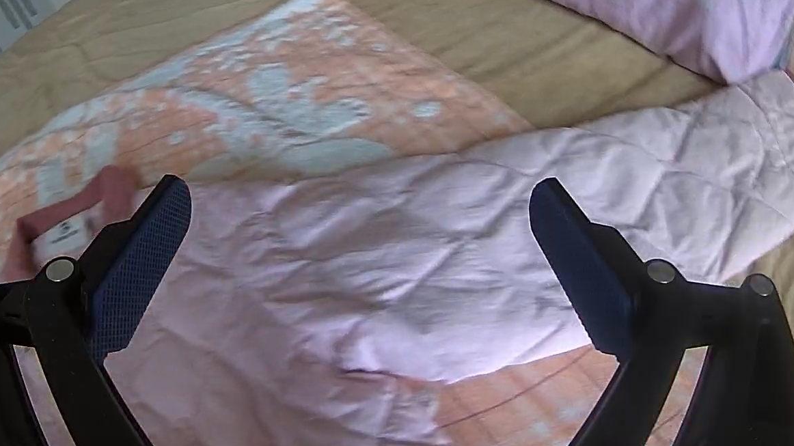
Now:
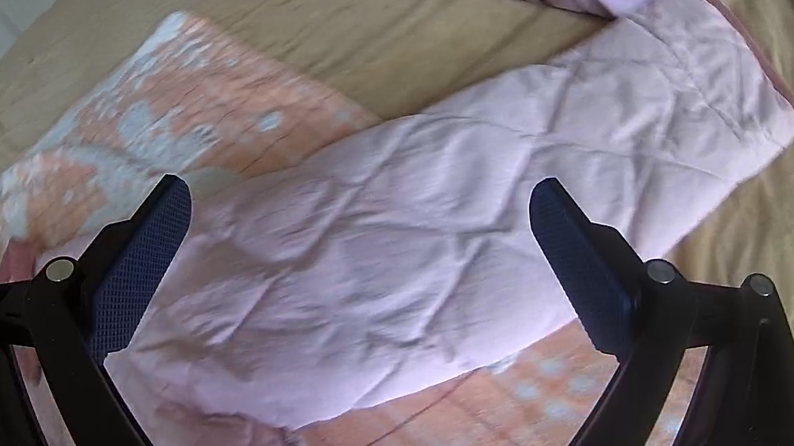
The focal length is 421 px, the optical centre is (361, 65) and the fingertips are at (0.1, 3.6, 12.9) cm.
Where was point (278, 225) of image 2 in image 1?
[458, 199]
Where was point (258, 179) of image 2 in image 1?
[426, 158]
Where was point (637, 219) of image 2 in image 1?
[731, 236]
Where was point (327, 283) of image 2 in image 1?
[506, 252]
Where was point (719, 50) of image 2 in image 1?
out of view
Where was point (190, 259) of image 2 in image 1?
[352, 220]
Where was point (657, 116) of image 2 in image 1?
[752, 164]
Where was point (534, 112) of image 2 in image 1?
[667, 143]
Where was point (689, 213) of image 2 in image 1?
[765, 240]
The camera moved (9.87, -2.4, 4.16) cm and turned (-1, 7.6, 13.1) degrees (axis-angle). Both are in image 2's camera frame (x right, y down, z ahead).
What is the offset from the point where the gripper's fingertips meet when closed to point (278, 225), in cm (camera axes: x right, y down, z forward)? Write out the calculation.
In image 1: (458, 199)
Lens distortion: too large to triangulate
Depth by eye ≈ 23.8 cm
Right of the camera ≈ -5.0 cm
Down from the camera ≈ 9.7 cm
Offset = (right, down, depth) − fingertips = (-5.0, 9.7, 23.8) − (0.1, 3.6, 12.9) = (-5.1, 6.1, 10.9) cm
Between the fingers? no
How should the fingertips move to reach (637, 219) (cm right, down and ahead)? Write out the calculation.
In image 1: (731, 236)
Lens distortion: significant, but it mostly cancels in the depth
With the camera's turn undone = (731, 236) rotated by (1, -7.6, -13.1) degrees = (665, 138)
Disparity in y = 138 − 219 = -81 px
Pixels from centre = 138 − 65 = 73 px
Depth = (focal length × move down − pixels from centre × move ahead) / disparity = (421 × (-2.4) − 73 × 4.16) / (-81) = (-1010.4 − 303.68) / (-81) = -1314.08 / (-81) = 16.2 cm
Right of the camera ≈ 13.5 cm
Down from the camera ≈ 7.5 cm
Offset = (right, down, depth) − fingertips = (13.5, 7.5, 16.2) − (0.1, 3.6, 12.9) = (13.4, 3.9, 3.3) cm
Between the fingers? no
